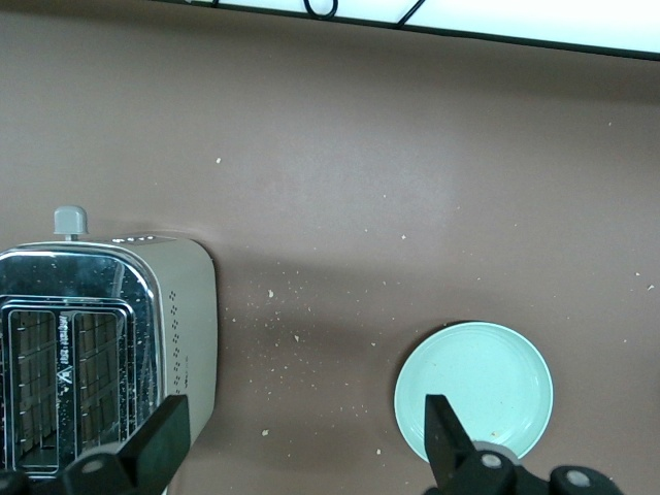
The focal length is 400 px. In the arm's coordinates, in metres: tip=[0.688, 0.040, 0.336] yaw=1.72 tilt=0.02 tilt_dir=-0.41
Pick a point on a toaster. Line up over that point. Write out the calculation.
Toaster: pixel (125, 284)
Spot straight below the gripper: (329, 271)
Gap right in the image ≈ -0.159 m
Gap up in the image ≈ 0.023 m (measured parallel to the ground, though from here the point appears below the landing spot)
Image right, in the arm's axes = (cos(yaw), sin(yaw)) = (cos(1.72), sin(1.72)) = (-0.149, 0.989)
Image up, in the arm's axes = (-sin(yaw), cos(yaw)) = (-0.989, -0.149)
Move = gap right * image right + gap up * image up = -0.159 * (-0.149, 0.989) + 0.023 * (-0.989, -0.149) = (0.001, -0.161) m
New position = tip + move = (0.688, 0.040) + (0.001, -0.161) = (0.689, -0.121) m
Length of the move = sqrt(0.001^2 + (-0.161)^2) = 0.161 m
Lined up before the move (within 0.02 m)? 0.161 >= 0.02, so no
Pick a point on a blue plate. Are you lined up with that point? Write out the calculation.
Blue plate: pixel (489, 370)
Spot straight below the gripper: (329, 271)
Gap right in the image ≈ 0.203 m
Gap up in the image ≈ -0.131 m
Image right, in the arm's axes = (cos(yaw), sin(yaw)) = (cos(1.72), sin(1.72)) = (-0.149, 0.989)
Image up, in the arm's axes = (-sin(yaw), cos(yaw)) = (-0.989, -0.149)
Move = gap right * image right + gap up * image up = 0.203 * (-0.149, 0.989) + (-0.131) * (-0.989, -0.149) = (0.099, 0.220) m
New position = tip + move = (0.688, 0.040) + (0.099, 0.220) = (0.787, 0.260) m
Length of the move = sqrt(0.099^2 + 0.220^2) = 0.241 m
Lined up (within 0.02 m)? 0.241 >= 0.02, so no
